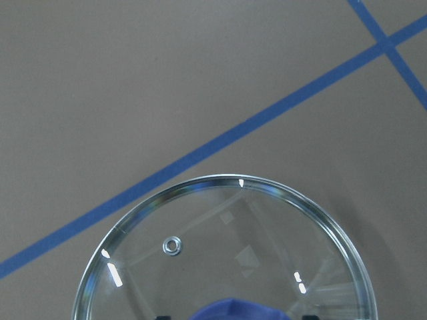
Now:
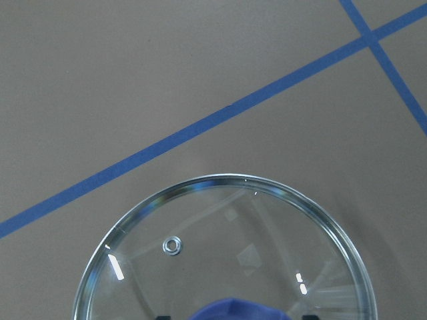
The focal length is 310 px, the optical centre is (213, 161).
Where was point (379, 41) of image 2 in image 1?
[396, 47]
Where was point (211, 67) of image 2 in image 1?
[221, 83]
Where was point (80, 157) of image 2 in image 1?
[91, 184]
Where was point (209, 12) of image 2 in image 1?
[217, 26]
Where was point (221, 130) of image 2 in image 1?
[235, 148]
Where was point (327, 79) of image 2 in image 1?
[343, 90]
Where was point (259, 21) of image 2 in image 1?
[270, 32]
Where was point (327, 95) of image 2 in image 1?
[345, 107]
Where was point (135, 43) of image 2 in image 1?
[142, 62]
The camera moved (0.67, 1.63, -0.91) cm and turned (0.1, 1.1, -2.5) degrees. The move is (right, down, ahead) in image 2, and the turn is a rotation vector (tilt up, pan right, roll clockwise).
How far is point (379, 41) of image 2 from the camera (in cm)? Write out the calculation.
In image 1: (396, 47)
Lens distortion: small
Without the rotation = (396, 47) rotated by (-0.1, -1.1, 2.5) degrees = (393, 57)
Disparity in y = 57 - 41 = 16 px
Pixels from centre = 57 - 161 = -104 px
Depth = (focal length * move down - pixels from centre * move ahead) / disparity = (310 * 1.63 - (-104) * (-0.91)) / 16 = (505.3 - 94.64) / 16 = 410.66 / 16 = 25.7 cm
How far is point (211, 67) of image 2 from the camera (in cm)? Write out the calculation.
In image 1: (221, 83)
Lens distortion: small
Without the rotation = (221, 83) rotated by (-0.1, -1.1, 2.5) degrees = (218, 84)
Disparity in y = 84 - 67 = 17 px
Pixels from centre = 84 - 161 = -77 px
Depth = (focal length * move down - pixels from centre * move ahead) / disparity = (310 * 1.63 - (-77) * (-0.91)) / 17 = (505.3 - 70.07) / 17 = 435.23 / 17 = 25.6 cm
